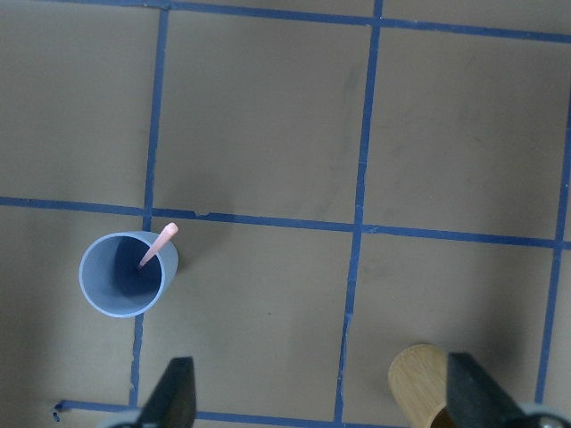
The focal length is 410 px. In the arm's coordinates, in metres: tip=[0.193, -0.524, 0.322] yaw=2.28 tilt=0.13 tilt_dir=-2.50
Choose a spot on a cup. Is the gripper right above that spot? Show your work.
Cup: pixel (121, 292)
Going straight down, the gripper lands at: (297, 267)
Gap right in the picture ≈ -0.183 m
Gap up in the picture ≈ -0.014 m
Picture right, in the arm's axes = (cos(yaw), sin(yaw)) = (cos(2.28), sin(2.28)) = (-0.651, 0.759)
Picture up, in the arm's axes = (-sin(yaw), cos(yaw)) = (-0.759, -0.651)
Move = gap right · picture right + gap up · picture up = -0.183 · (-0.651, 0.759) + (-0.014) · (-0.759, -0.651) = (0.130, -0.130) m
New position = tip + move = (0.193, -0.524) + (0.130, -0.130) = (0.323, -0.654) m
Length of the move = √(0.130² + (-0.130)²) = 0.184 m
Lined up (within 0.02 m)? 0.184 ≥ 0.02, so no
